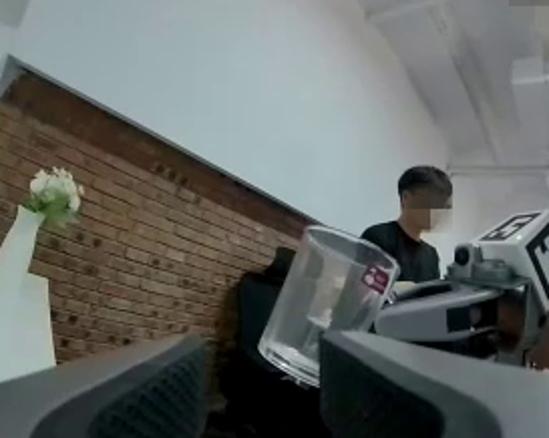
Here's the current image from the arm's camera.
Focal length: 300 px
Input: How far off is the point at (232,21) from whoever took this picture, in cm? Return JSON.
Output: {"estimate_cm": 111.2}
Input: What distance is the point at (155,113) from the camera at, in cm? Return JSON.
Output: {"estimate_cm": 98.1}
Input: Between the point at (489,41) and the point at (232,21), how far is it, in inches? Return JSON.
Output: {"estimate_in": 85.3}
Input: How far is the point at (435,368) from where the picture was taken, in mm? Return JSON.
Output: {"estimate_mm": 66}
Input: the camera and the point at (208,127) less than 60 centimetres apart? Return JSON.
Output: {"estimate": false}
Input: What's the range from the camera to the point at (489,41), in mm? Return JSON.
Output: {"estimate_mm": 1918}
